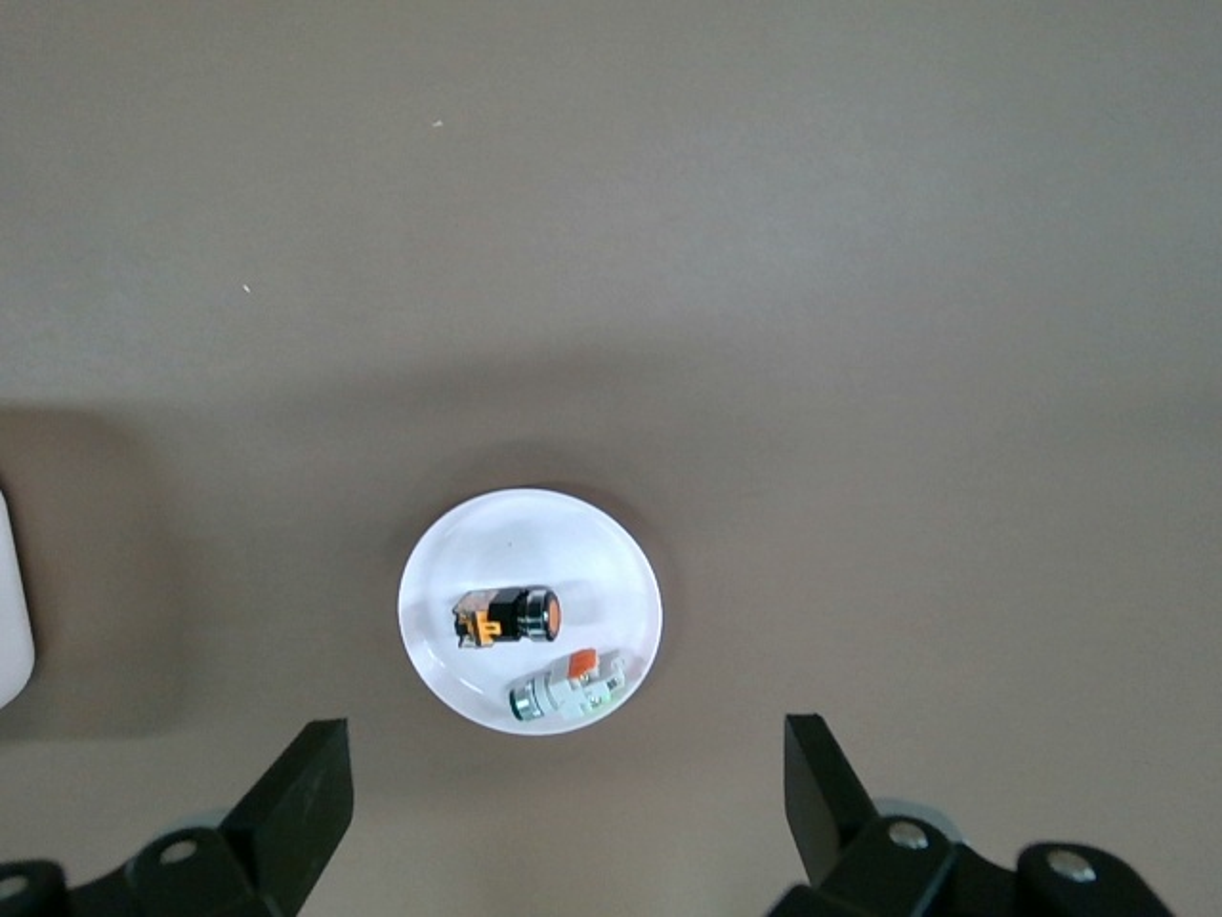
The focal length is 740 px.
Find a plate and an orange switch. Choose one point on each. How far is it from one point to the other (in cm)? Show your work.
Plate: at (443, 575), depth ~ 52.4 cm
Orange switch: at (512, 616), depth ~ 49.5 cm
Difference in the image plane ~ 5.7 cm
Depth difference = 52.4 - 49.5 = 2.9 cm
Distance = sqrt(difference in the image plane**2 + depth difference**2) = sqrt(5.7**2 + 2.9**2) = 6.4 cm
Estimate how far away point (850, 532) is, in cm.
51.5
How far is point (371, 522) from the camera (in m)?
0.525
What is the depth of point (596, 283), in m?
0.484
